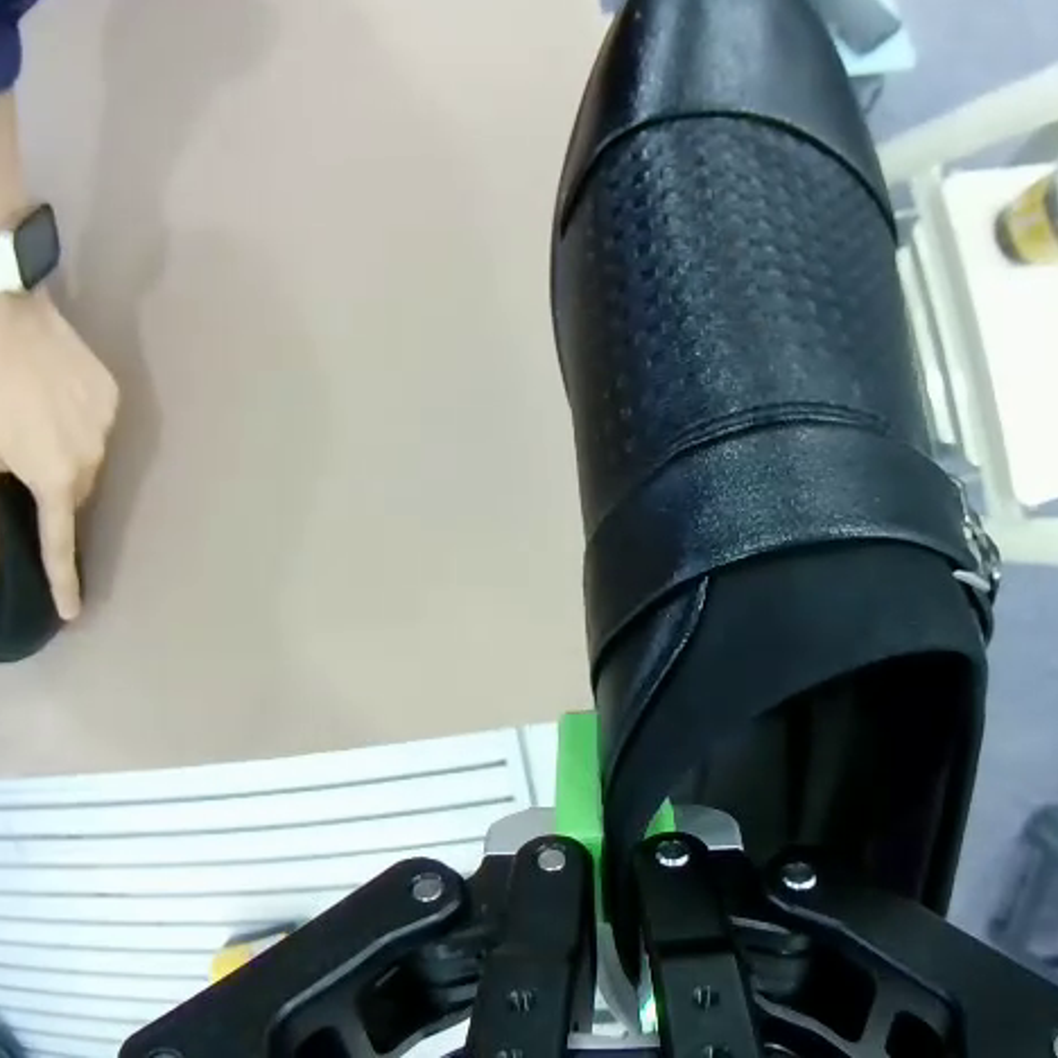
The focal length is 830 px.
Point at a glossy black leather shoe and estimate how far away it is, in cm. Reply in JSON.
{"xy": [785, 627], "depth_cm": 10.7}
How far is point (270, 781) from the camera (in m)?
0.583
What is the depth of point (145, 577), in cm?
42.3
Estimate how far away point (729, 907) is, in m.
0.098
